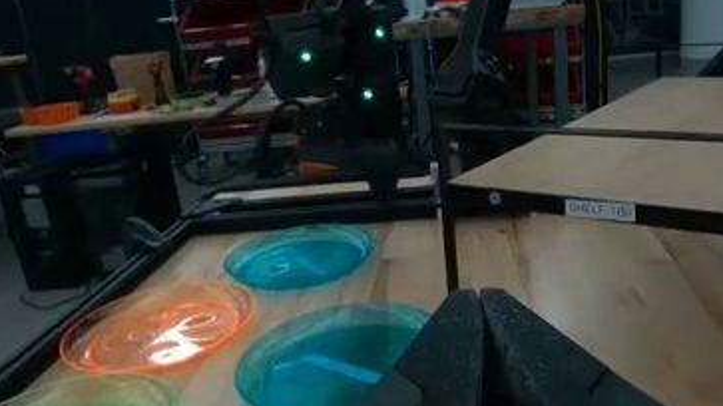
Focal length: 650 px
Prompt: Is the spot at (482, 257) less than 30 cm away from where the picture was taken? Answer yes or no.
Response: No.

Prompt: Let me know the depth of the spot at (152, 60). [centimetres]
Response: 341.7

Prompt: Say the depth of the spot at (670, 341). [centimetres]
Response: 43.8

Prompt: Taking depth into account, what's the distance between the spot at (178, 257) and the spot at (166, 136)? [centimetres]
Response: 274.4

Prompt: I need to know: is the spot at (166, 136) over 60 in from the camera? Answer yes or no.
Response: Yes.

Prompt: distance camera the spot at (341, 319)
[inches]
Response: 21.1

